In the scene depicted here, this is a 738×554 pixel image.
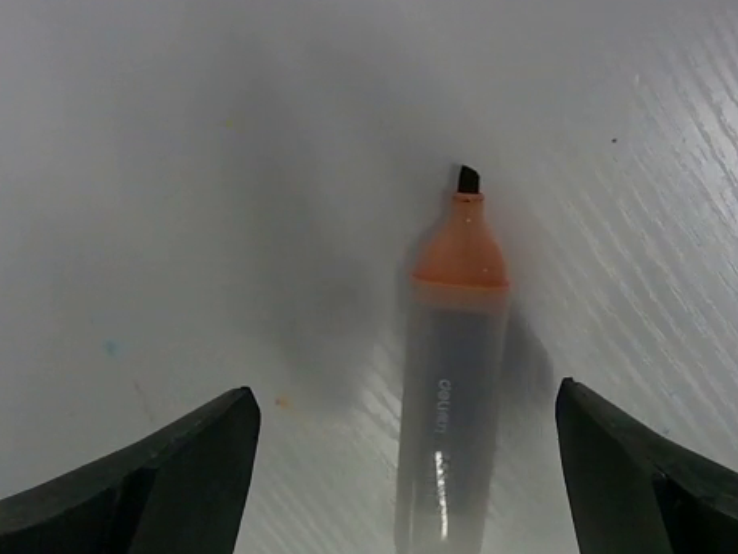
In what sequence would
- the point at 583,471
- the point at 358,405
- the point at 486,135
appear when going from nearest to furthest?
the point at 583,471, the point at 486,135, the point at 358,405

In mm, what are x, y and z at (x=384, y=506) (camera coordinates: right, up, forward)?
(4, -63, 170)

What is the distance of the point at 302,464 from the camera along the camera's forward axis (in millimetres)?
171

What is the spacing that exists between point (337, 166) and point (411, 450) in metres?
0.072

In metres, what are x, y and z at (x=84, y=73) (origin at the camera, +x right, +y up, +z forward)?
(-0.066, 0.047, 0.157)

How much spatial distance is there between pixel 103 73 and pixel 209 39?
2.7 cm

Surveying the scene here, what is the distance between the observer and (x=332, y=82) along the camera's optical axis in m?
0.146

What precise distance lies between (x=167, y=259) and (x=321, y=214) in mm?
42

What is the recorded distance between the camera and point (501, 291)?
144mm

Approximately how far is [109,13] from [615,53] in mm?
113

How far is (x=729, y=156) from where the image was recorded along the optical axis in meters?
0.133

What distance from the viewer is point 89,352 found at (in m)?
0.175

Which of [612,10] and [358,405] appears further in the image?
[358,405]

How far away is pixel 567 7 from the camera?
13.3cm

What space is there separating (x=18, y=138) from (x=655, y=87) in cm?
15.0

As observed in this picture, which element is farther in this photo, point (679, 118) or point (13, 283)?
point (13, 283)

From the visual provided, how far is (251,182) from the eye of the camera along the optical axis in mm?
155

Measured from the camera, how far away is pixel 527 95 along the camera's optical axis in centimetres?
13.8

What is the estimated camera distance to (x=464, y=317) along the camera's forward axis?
0.142 meters

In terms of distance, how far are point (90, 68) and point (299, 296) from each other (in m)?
0.071

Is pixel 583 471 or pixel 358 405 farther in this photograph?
pixel 358 405

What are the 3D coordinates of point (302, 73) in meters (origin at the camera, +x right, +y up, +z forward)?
(-0.015, 0.046, 0.147)

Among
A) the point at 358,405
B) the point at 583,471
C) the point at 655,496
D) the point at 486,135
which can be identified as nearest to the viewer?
the point at 655,496
